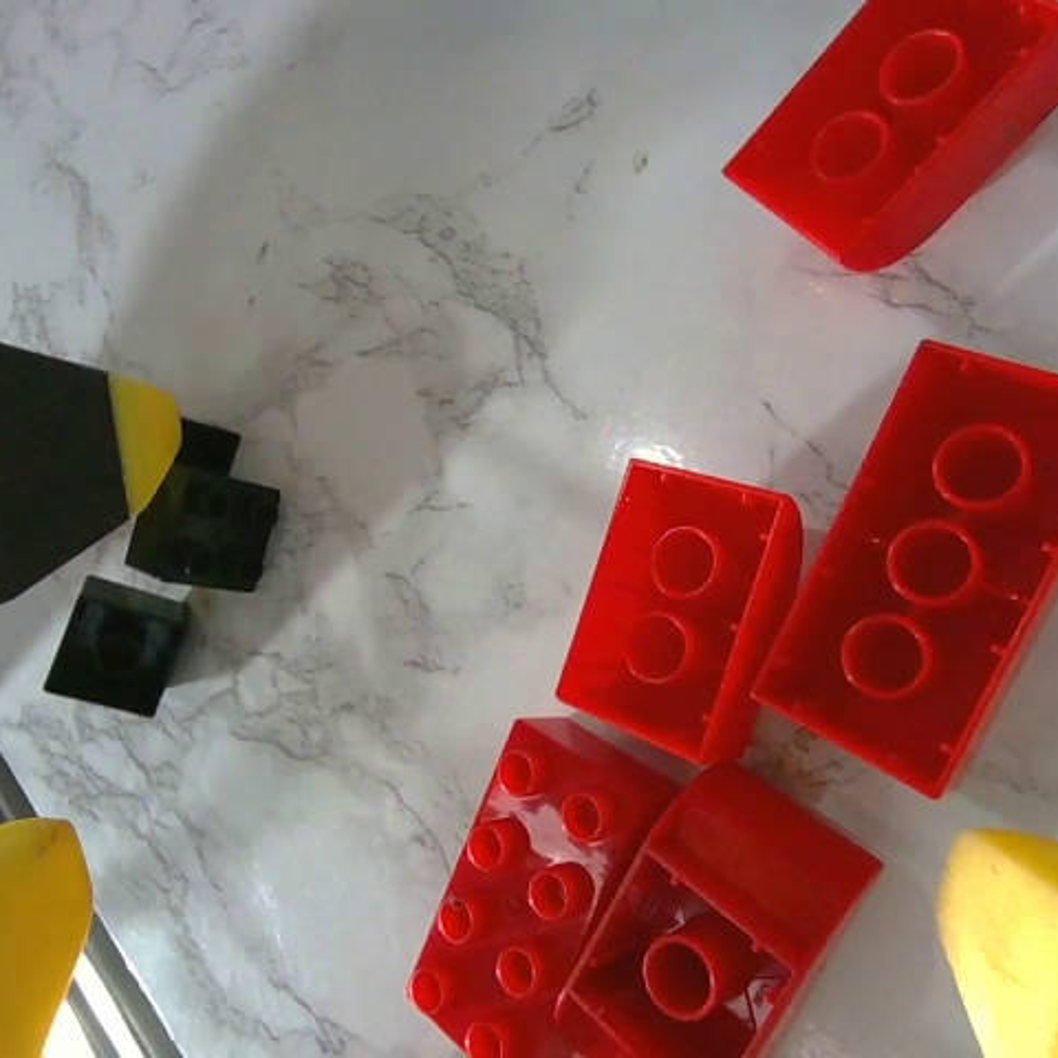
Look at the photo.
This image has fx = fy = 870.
The maximum extent of the long red lego at (990, 463) is roughly 0.063 m.
From the image, the width of the long red lego at (990, 463) is estimated at 0.032 m.
The distance from the camera to the long red lego at (990, 463) is 0.131 m.
